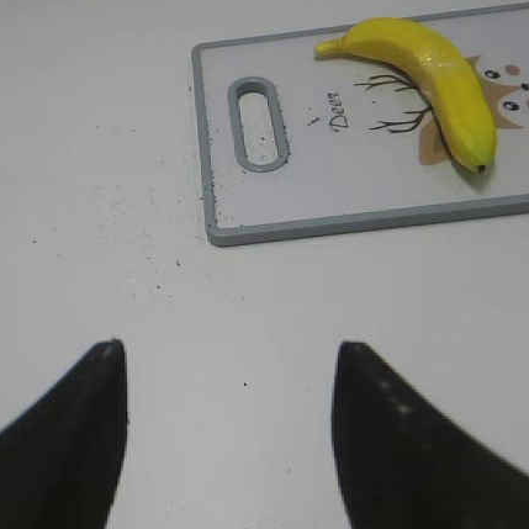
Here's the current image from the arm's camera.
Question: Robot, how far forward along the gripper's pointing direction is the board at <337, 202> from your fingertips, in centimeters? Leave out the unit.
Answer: 30.6

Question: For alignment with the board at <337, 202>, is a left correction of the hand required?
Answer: no

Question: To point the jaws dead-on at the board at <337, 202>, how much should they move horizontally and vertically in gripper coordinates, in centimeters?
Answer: right 8.0 / down 6.3

